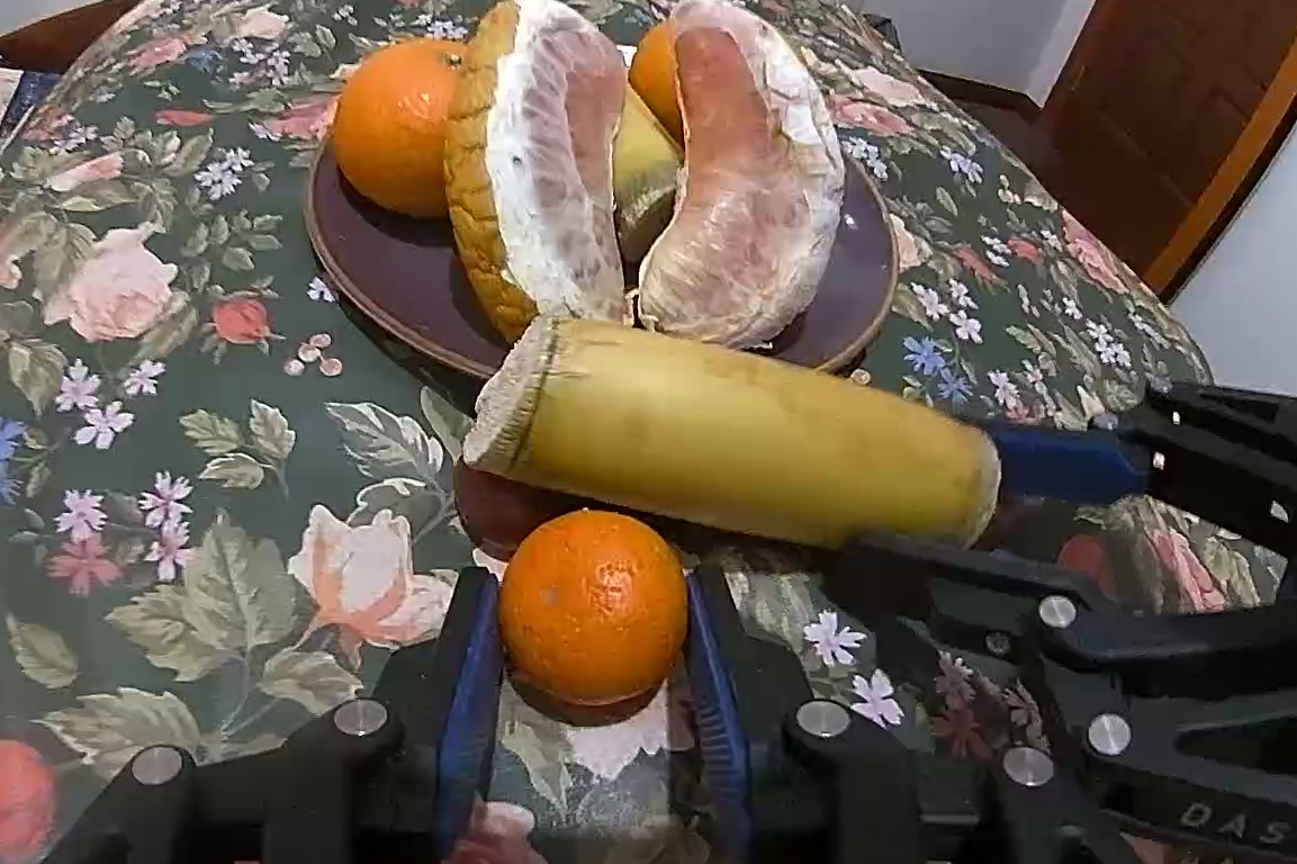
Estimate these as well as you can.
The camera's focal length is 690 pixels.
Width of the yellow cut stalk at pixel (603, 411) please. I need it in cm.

3.5 cm

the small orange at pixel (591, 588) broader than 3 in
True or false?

false

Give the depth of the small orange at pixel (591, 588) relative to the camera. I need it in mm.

107 mm

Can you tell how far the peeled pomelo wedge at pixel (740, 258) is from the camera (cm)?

17.5 cm

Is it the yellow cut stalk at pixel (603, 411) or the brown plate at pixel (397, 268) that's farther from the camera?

the brown plate

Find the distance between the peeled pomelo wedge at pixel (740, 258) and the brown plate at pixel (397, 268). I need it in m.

0.095 m

